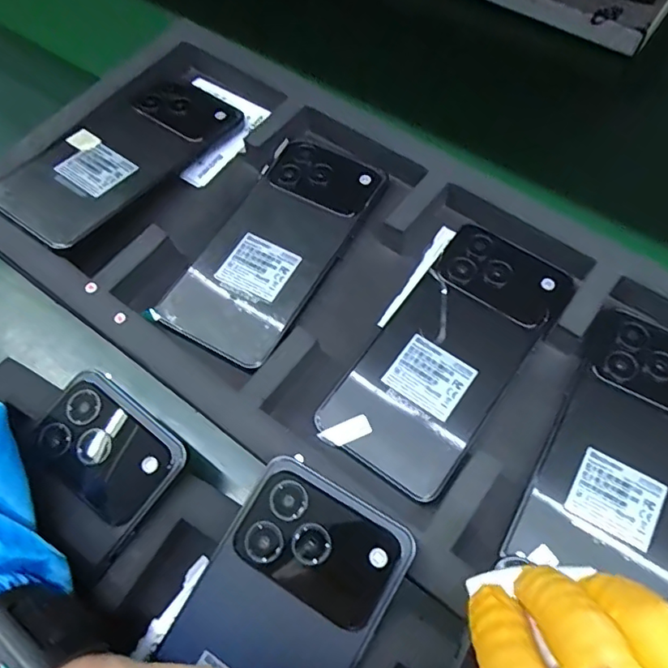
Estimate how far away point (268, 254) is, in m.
0.324
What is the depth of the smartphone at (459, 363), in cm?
29.7
